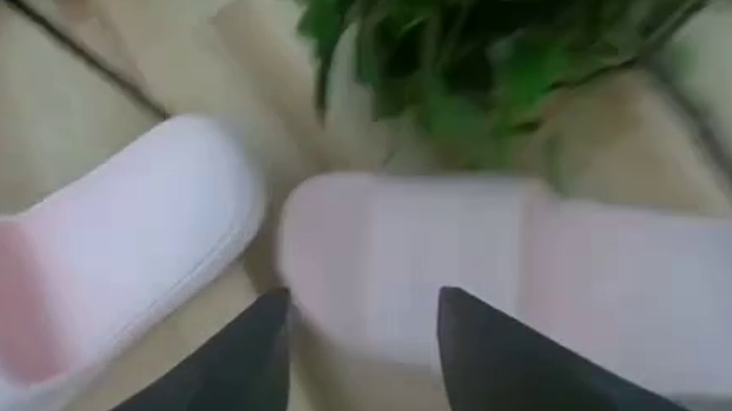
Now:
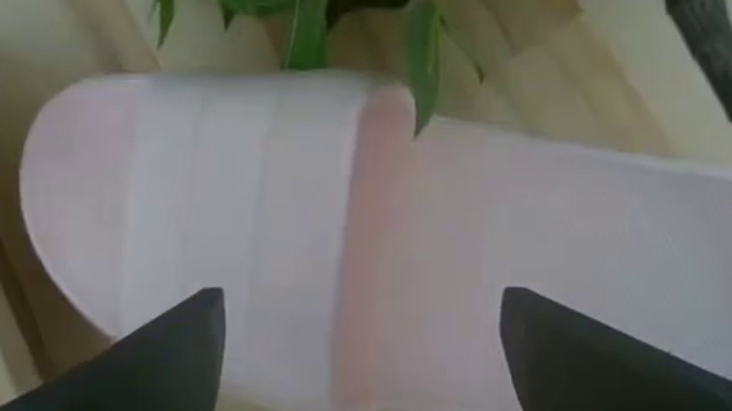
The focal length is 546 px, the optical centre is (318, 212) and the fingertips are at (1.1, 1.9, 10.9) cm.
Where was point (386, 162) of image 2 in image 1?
[535, 230]
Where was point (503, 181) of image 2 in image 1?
[610, 238]
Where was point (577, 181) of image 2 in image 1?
[656, 237]
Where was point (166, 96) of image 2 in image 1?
[386, 189]
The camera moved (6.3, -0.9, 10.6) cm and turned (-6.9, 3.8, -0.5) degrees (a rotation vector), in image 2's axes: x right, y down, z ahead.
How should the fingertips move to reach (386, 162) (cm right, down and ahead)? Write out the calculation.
In image 1: (535, 230)
Lens distortion: small
Corrected for the turn = (535, 230) rotated by (6.9, -3.8, 0.5) degrees = (495, 166)
Parallax in x = 495 − 386 = 109 px
Pixels from centre = 495 − 318 = 177 px
Depth = (focal length × move right − pixels from centre × move ahead) ÷ parallax = (546 × 6.3 − 177 × 10.6) ÷ 109 = (3439.8 − 1876.2) ÷ 109 = 1563.6 ÷ 109 = 14.3 cm
Right of the camera = (x − centre x) × depth ÷ focal length = (386 − 318) × 14.3 ÷ 546 = 1.8 cm
Down from the camera = (y − centre y) × depth ÷ focal length = (162 − 212) × 14.3 ÷ 546 = -1.3 cm
Offset = (right, down, depth) − fingertips = (1.8, -1.3, 14.3) − (1.1, 1.9, 10.9) = (0.7, -3.2, 3.4) cm
Between the fingers? no
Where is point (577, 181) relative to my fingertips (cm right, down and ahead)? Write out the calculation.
In image 1: (656, 237)
Lens distortion: small, but there's too little parallax to triangulate reliably
Estimated depth ≈ 15.6 cm
Right of the camera = (x − centre x) × depth ÷ focal length = (577 − 318) × 15.6 ÷ 546 = 7.4 cm
Down from the camera = (y − centre y) × depth ÷ focal length = (181 − 212) × 15.6 ÷ 546 = -0.9 cm
Offset = (right, down, depth) − fingertips = (7.4, -0.9, 15.6) − (1.1, 1.9, 10.9) = (6.3, -2.8, 4.7) cm
Between the fingers? no
